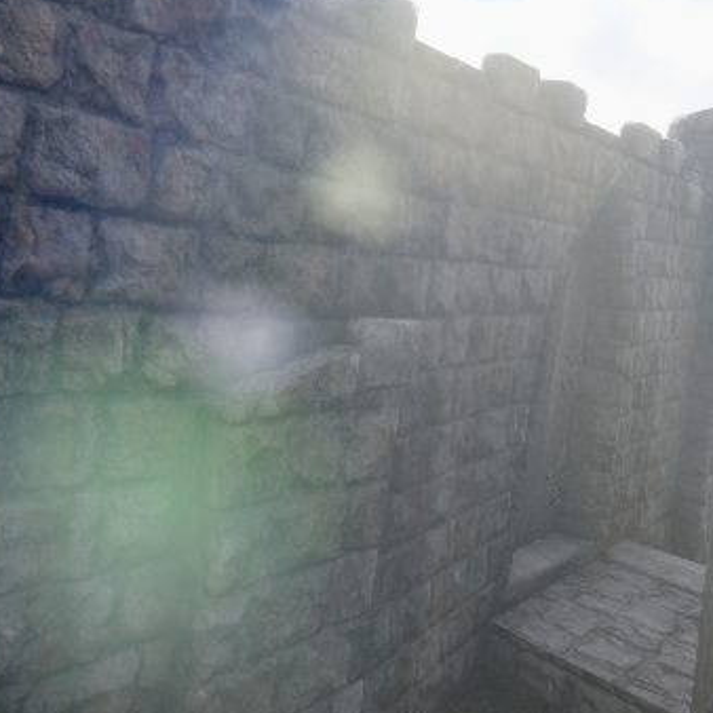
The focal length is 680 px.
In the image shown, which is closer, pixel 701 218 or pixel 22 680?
pixel 22 680

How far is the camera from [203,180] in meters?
3.22

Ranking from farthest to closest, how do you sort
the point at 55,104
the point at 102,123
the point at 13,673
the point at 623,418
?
the point at 623,418, the point at 13,673, the point at 102,123, the point at 55,104

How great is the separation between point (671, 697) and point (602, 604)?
1.39 metres

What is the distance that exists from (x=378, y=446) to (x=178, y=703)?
1.69m

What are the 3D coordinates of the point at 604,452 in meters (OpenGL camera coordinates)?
(2.82, -1.02, -8.22)

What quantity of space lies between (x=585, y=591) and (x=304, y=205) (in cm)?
572

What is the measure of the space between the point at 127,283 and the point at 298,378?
104 centimetres

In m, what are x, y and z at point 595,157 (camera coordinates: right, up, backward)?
(2.31, 1.96, -6.48)

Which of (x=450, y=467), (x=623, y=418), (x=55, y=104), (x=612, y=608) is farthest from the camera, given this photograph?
(x=623, y=418)

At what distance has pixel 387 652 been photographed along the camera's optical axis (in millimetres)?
5275

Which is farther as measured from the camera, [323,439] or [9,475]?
[323,439]

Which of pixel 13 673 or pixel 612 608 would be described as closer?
pixel 13 673

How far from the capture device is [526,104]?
203 inches

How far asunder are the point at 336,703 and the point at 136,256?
3053 mm

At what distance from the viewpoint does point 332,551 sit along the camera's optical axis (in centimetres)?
415

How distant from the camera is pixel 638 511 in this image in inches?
367

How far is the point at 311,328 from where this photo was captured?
156 inches

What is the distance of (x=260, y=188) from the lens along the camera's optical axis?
11.5 ft

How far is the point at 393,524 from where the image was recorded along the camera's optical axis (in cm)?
501

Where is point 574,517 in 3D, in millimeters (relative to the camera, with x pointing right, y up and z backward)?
(2487, -1772, -8358)

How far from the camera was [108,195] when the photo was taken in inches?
112

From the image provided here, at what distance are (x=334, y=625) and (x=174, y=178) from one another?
9.23ft
